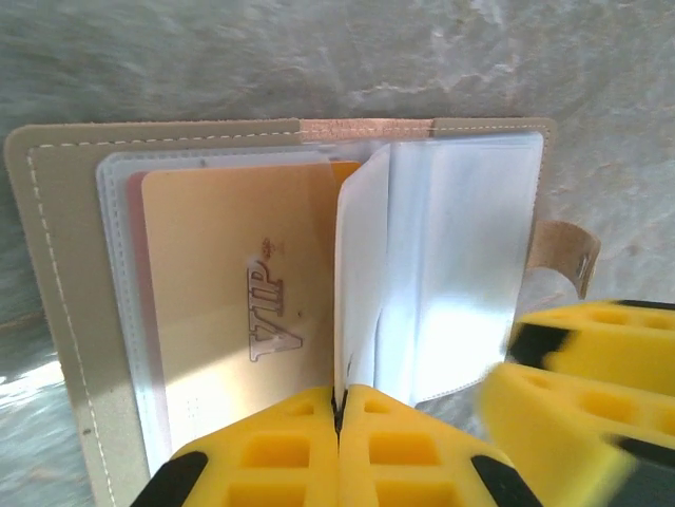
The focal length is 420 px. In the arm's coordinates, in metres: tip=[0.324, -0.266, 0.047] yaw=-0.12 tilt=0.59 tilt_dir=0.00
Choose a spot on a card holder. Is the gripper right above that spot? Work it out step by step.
Card holder: pixel (58, 316)
Where the gripper would land: (283, 349)
Error right in the image ≈ -0.049 m
Error up in the image ≈ 0.022 m
Image right, in the arm's axes = (cos(yaw), sin(yaw)) = (cos(-0.12), sin(-0.12)) = (0.993, -0.120)
Image up, in the arm's axes = (-sin(yaw), cos(yaw)) = (0.120, 0.993)
Move = error right × image right + error up × image up = -0.049 × (0.993, -0.120) + 0.022 × (0.120, 0.993) = (-0.046, 0.028) m
New position = tip + move = (0.324, -0.266) + (-0.046, 0.028) = (0.278, -0.238) m
Length of the move = √((-0.046)² + 0.028²) = 0.054 m
Lined up (within 0.02 m)? 0.054 ≥ 0.02, so no
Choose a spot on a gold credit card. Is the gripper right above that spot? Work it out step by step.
Gold credit card: pixel (236, 316)
Where the gripper would land: (283, 349)
Error right in the image ≈ -0.012 m
Error up in the image ≈ 0.014 m
Image right, in the arm's axes = (cos(yaw), sin(yaw)) = (cos(-0.12), sin(-0.12)) = (0.993, -0.120)
Image up, in the arm's axes = (-sin(yaw), cos(yaw)) = (0.120, 0.993)
Move = error right × image right + error up × image up = -0.012 × (0.993, -0.120) + 0.014 × (0.120, 0.993) = (-0.010, 0.015) m
New position = tip + move = (0.324, -0.266) + (-0.010, 0.015) = (0.314, -0.251) m
Length of the move = √((-0.010)² + 0.015²) = 0.018 m
Lined up (within 0.02 m)? 0.018 < 0.02, so yes
